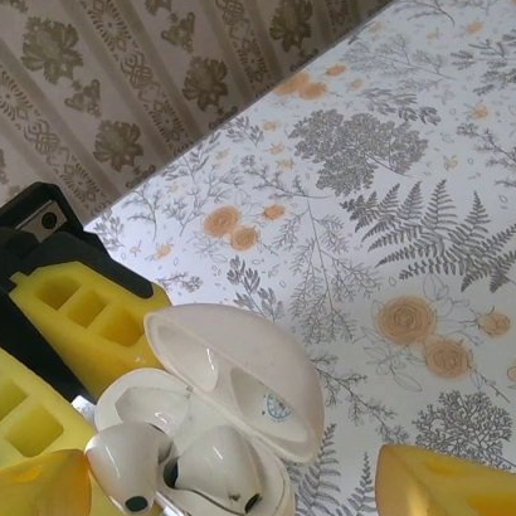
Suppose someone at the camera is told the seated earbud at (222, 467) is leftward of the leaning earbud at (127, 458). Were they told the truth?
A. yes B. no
B
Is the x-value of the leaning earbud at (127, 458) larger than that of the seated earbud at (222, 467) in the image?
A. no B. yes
A
